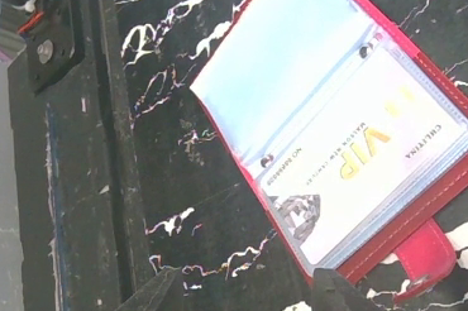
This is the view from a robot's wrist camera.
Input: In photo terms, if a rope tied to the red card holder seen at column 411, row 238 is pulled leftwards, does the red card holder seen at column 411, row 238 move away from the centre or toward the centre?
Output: toward the centre
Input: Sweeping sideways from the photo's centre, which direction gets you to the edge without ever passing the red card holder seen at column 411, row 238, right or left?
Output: left
